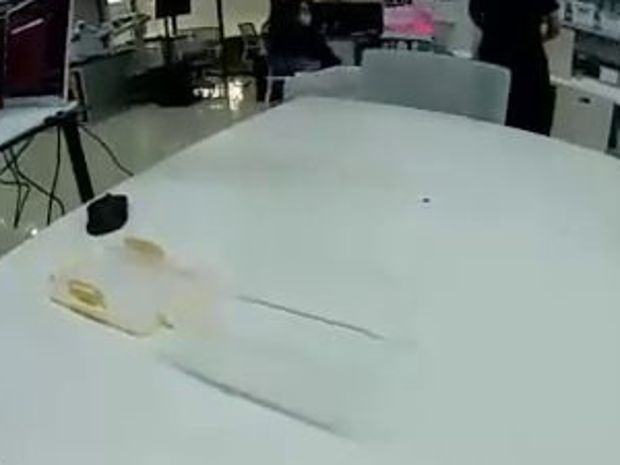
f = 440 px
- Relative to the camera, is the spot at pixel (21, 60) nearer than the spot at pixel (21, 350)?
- no
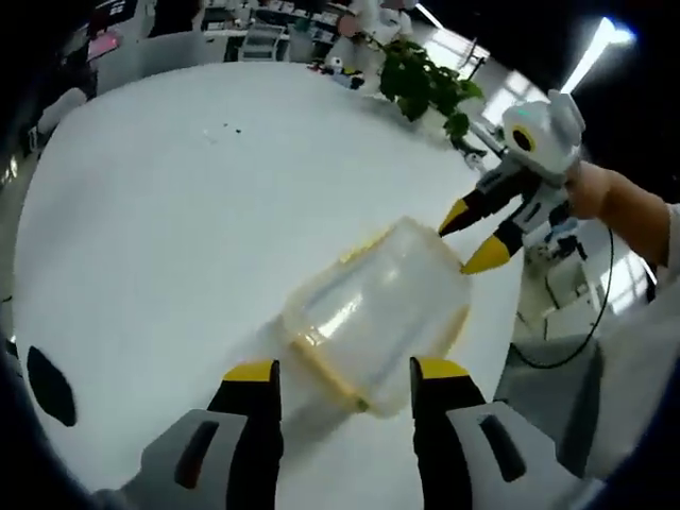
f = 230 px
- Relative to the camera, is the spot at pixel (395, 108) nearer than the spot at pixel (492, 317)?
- no
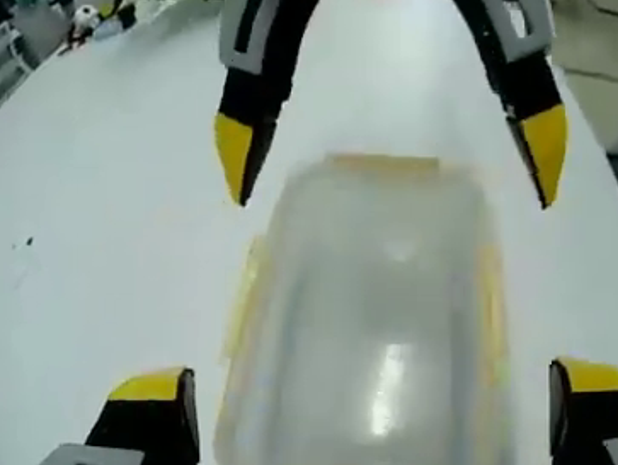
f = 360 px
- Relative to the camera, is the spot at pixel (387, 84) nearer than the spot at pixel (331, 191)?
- no
